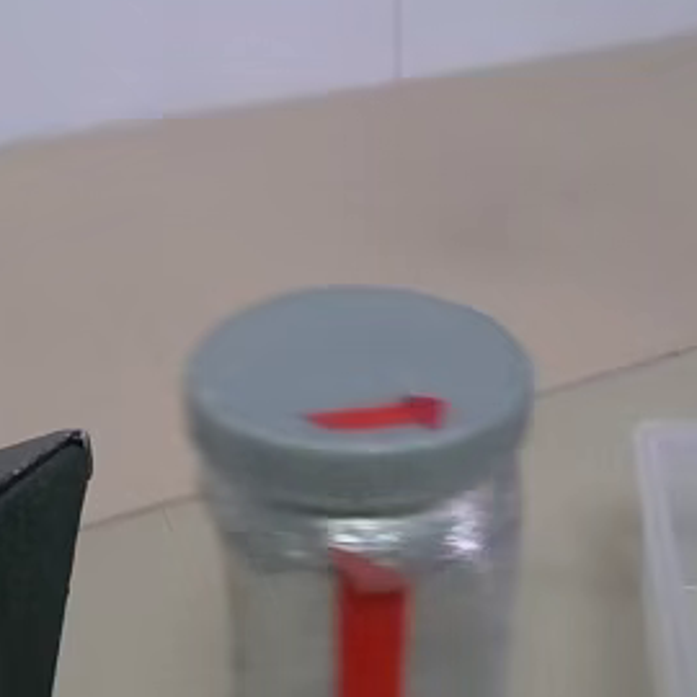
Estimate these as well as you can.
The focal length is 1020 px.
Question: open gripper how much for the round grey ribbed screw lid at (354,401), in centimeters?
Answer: Side to side, the width of the round grey ribbed screw lid at (354,401) is about 4.8cm.

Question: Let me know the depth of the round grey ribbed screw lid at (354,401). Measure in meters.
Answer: From the viewpoint of this photo, the round grey ribbed screw lid at (354,401) is 0.142m away.

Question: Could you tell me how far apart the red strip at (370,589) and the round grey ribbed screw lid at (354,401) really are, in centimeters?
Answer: The red strip at (370,589) and the round grey ribbed screw lid at (354,401) are 2.7cm apart.

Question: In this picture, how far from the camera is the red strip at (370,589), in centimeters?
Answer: In camera coordinates, the red strip at (370,589) has a depth of 14.4cm.

